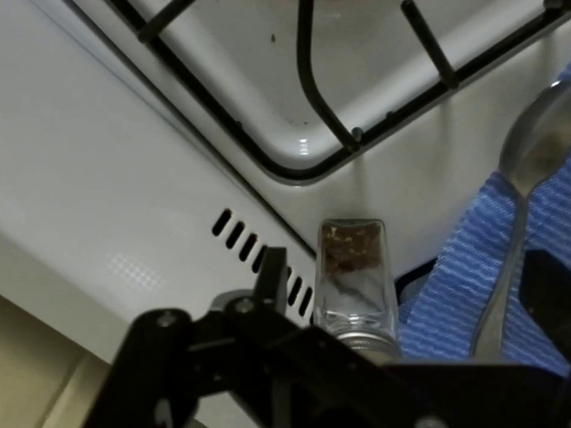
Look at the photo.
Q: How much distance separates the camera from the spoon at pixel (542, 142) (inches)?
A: 8.9 inches.
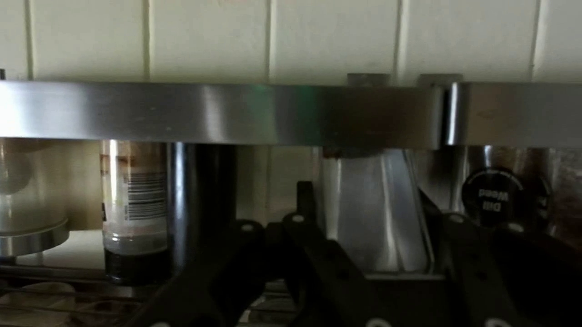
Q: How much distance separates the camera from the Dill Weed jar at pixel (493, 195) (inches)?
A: 6.9 inches.
